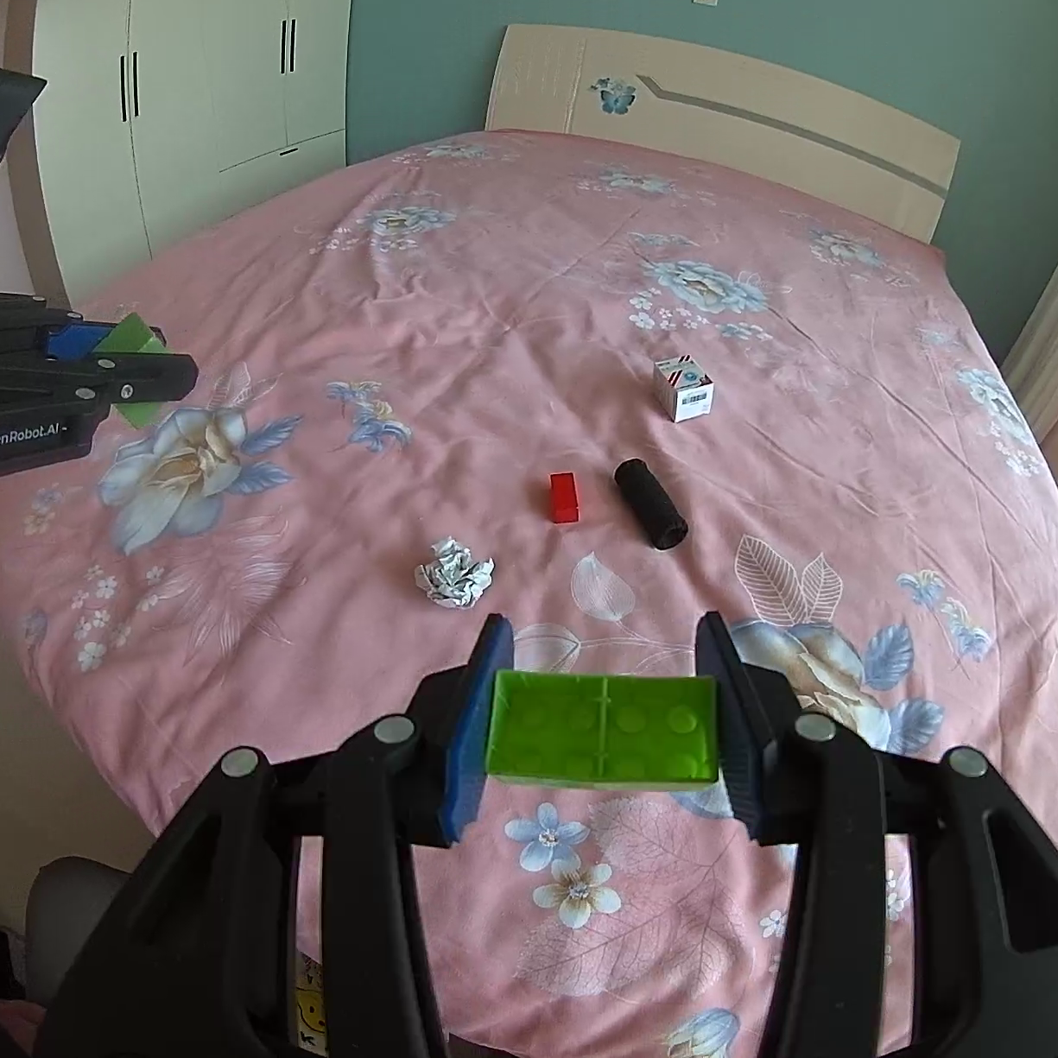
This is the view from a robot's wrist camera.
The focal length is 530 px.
Suppose someone insists the crumpled paper ball seen at <453, 573> is not farther from the camera than the green toy brick seen at <605, 728>. Are they right or wrong?
=> wrong
If they were exactly equal in size, which would fill more of the frame: the green toy brick seen at <605, 728> or the crumpled paper ball seen at <453, 573>?
=> the green toy brick
